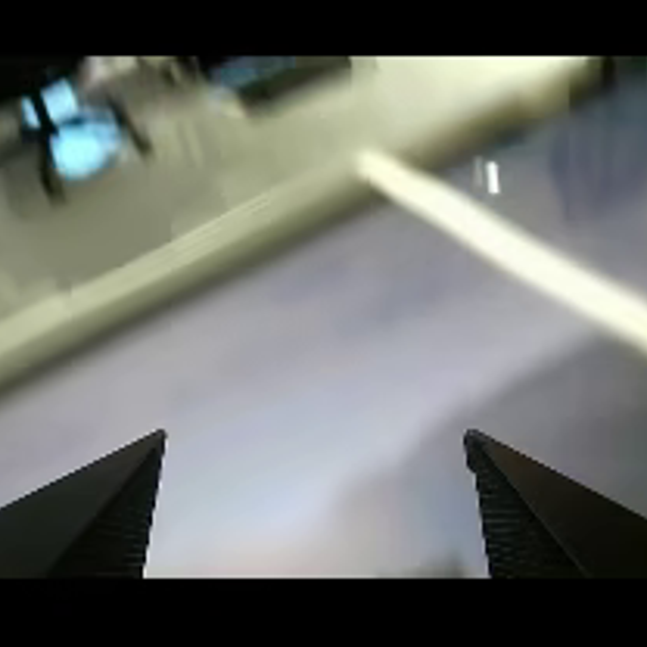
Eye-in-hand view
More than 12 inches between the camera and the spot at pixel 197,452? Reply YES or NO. YES.
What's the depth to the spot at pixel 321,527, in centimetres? The camera is 61.6 centimetres from the spot at pixel 321,527.
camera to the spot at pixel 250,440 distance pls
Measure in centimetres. That's 69.0 centimetres.
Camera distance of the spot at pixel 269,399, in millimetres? The spot at pixel 269,399 sits about 719 millimetres away.
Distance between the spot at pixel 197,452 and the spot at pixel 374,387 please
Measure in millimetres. Around 176 millimetres.
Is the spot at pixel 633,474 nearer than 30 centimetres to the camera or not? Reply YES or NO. NO.
